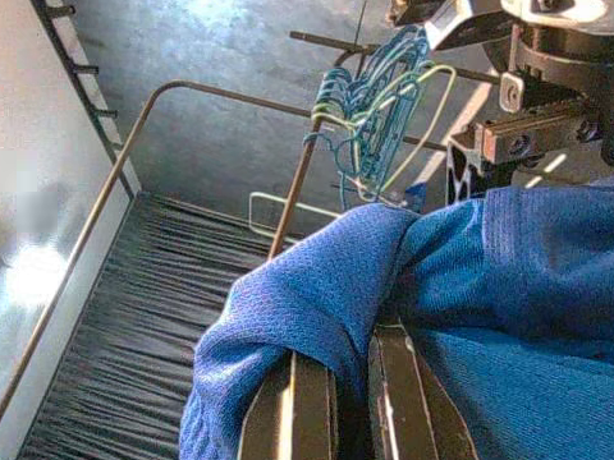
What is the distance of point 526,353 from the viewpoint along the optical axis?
9.4 cm

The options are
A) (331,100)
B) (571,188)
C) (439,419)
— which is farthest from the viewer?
(331,100)

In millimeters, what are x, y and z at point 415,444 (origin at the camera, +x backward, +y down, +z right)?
(-69, 28, 14)

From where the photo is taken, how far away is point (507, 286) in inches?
3.78

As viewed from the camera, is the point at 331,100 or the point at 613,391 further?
the point at 331,100

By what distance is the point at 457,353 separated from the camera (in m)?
0.10

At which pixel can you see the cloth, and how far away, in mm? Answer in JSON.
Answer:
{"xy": [316, 276], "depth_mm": 91}

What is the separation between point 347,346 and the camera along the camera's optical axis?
0.08 meters

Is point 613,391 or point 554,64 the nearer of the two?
point 613,391

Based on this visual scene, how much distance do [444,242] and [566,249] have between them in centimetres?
2.3

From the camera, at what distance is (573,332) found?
3.85 inches

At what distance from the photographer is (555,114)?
0.14 metres

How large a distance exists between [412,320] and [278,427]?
41 mm

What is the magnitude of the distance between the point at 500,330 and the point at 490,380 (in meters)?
0.01

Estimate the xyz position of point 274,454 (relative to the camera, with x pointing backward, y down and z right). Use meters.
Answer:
(-0.069, 0.029, -0.004)

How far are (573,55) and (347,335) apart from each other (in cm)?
9.8

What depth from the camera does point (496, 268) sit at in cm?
9.7

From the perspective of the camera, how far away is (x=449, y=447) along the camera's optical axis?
0.07 metres
